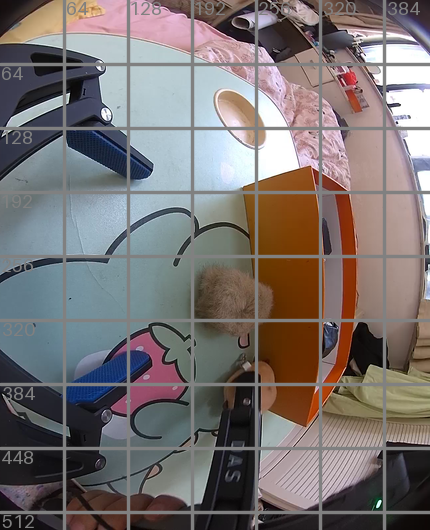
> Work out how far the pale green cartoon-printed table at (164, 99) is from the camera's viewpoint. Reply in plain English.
Roughly 11.6 centimetres from the viewpoint.
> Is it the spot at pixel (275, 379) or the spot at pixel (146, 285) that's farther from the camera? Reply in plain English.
I'd go with the spot at pixel (275, 379).
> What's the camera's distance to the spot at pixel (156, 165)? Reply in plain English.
It's 11.7 centimetres away.
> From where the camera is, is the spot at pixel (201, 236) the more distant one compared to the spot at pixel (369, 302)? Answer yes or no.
No
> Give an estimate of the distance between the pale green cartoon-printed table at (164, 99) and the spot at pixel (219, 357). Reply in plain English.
Around 21.3 centimetres.
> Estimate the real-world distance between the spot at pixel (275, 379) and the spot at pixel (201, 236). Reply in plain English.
It comes to 15.1 centimetres.
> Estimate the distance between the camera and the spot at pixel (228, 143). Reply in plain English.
The depth is 15.8 centimetres.
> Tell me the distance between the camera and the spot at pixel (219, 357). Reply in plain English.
Estimated at 15.5 centimetres.
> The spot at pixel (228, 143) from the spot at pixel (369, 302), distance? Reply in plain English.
Around 144.7 centimetres, point to point.
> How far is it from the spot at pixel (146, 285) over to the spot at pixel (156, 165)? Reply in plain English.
About 7.6 centimetres.
